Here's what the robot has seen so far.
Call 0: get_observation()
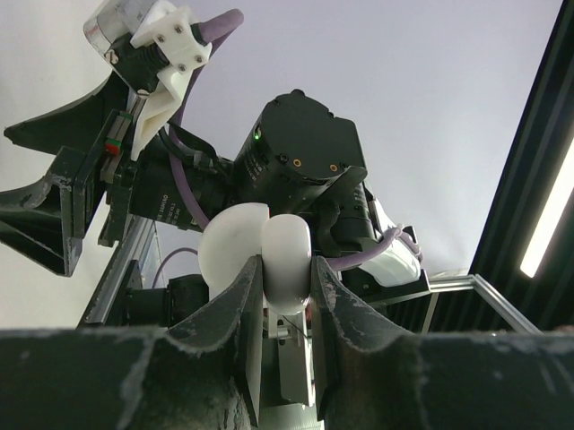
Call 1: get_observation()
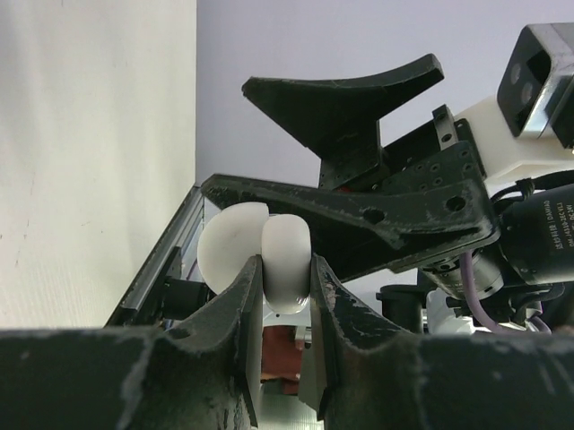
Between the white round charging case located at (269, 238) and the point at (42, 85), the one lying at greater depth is the point at (42, 85).
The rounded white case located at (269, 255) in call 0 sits 134 millimetres from the camera.
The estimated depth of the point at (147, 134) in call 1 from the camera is 424 millimetres.
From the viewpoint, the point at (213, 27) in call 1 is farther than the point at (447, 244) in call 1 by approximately 490 millimetres.
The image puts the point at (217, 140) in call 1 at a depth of 745 millimetres.
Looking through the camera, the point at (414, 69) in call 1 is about 210 millimetres away.
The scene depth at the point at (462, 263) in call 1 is 214 millimetres.
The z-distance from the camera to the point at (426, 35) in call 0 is 735 millimetres.
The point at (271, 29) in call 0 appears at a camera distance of 679 millimetres.
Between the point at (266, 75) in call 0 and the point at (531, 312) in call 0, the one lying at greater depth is the point at (531, 312) in call 0.
